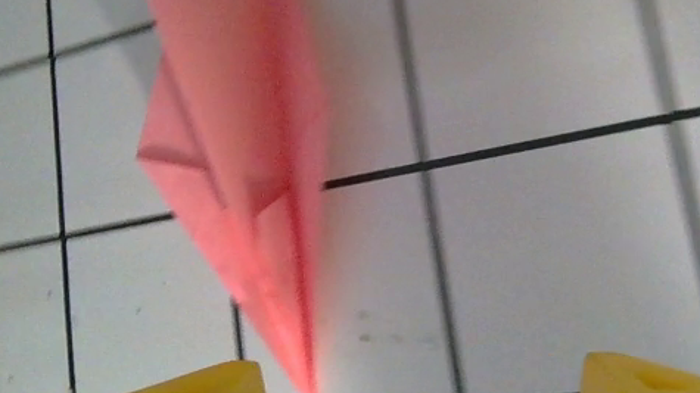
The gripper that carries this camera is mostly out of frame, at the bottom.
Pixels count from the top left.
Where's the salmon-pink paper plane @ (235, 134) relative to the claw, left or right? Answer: left
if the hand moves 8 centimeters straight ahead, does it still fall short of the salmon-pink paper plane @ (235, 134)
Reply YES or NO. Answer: YES
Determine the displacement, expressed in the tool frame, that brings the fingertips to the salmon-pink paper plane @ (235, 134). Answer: 7.4 centimeters to the left; 2.1 centimeters down; 15.5 centimeters forward
